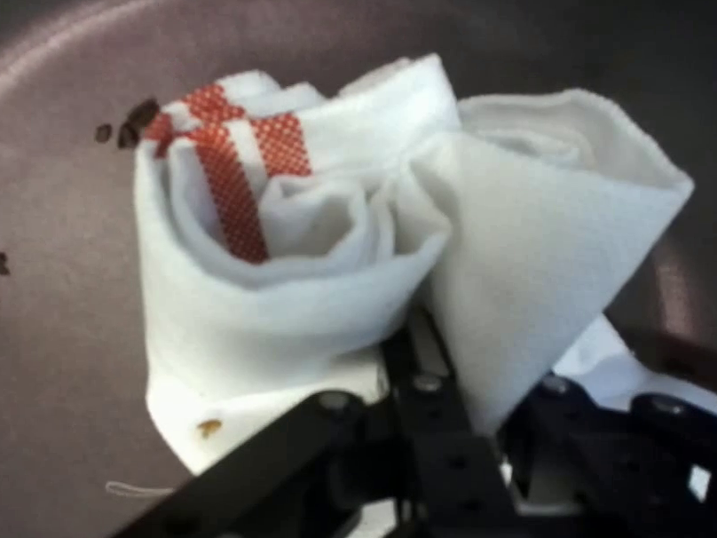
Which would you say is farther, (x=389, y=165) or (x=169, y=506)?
(x=389, y=165)

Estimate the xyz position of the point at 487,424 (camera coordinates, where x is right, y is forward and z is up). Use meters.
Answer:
(0.027, 0.136, -0.033)

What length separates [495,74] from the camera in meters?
0.17

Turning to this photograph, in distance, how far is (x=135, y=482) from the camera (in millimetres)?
208

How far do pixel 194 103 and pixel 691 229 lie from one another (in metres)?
0.13

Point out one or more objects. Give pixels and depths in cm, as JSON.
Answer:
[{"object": "white towel", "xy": [285, 319], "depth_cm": 13.8}]

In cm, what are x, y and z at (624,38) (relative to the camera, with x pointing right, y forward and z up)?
(6.2, 15.6, 5.3)

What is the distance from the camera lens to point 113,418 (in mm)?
200

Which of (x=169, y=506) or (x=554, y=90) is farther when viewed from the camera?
(x=554, y=90)

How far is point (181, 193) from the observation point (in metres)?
0.14

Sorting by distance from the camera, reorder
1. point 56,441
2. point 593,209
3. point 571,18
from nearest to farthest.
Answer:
point 593,209
point 571,18
point 56,441

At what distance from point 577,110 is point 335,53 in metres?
0.06

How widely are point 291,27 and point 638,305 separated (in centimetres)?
12.1

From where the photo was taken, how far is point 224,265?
0.14 m

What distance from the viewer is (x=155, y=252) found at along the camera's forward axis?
13.5 centimetres

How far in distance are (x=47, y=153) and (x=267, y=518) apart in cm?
12.8

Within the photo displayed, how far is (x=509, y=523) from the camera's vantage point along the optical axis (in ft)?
0.28

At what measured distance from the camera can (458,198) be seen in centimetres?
14.5
